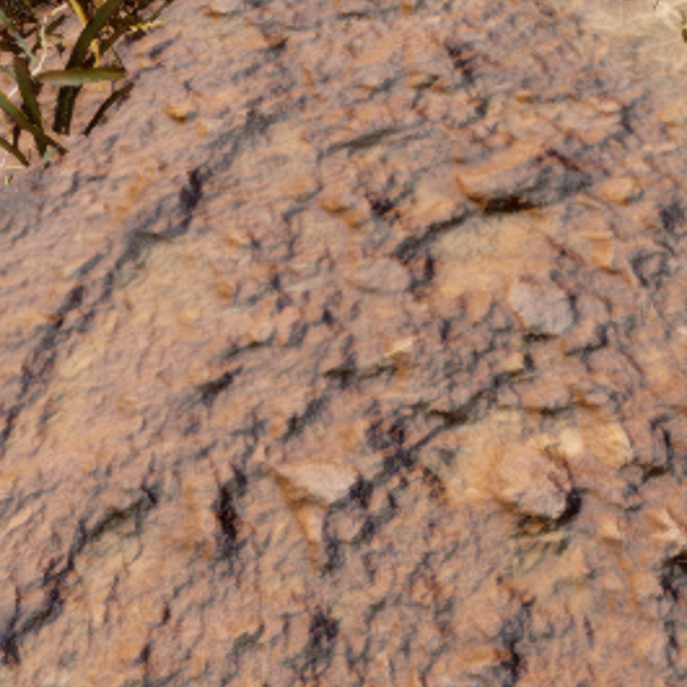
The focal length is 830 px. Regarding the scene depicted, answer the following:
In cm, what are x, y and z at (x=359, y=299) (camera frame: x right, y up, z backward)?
(4, 15, -263)

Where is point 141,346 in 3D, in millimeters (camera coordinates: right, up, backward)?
(-638, 3, -2579)

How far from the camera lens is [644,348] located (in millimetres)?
2462

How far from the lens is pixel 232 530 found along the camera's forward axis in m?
2.19

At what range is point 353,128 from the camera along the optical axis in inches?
124

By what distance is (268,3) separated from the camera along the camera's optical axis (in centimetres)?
374

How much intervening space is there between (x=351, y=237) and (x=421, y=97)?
0.81 meters

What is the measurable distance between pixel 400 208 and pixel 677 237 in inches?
35.2

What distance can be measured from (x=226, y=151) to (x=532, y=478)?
5.54 feet

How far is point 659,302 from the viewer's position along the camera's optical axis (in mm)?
2562

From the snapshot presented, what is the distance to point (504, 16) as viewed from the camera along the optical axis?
351 centimetres

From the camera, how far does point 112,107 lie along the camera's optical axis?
3373mm

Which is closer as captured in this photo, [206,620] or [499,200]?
[206,620]

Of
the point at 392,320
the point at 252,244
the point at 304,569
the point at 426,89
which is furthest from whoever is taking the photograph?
the point at 426,89

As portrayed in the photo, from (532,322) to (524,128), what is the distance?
0.93m

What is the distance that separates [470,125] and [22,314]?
1765 millimetres

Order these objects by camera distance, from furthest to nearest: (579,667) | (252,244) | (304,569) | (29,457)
(252,244)
(29,457)
(304,569)
(579,667)

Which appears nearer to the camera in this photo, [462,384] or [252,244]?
[462,384]

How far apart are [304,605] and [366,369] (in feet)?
2.29

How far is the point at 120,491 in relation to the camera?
7.47ft

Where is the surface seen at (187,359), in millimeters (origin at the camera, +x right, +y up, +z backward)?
(-481, -36, -2533)

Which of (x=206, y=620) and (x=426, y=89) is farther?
(x=426, y=89)

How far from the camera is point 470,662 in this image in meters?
1.96
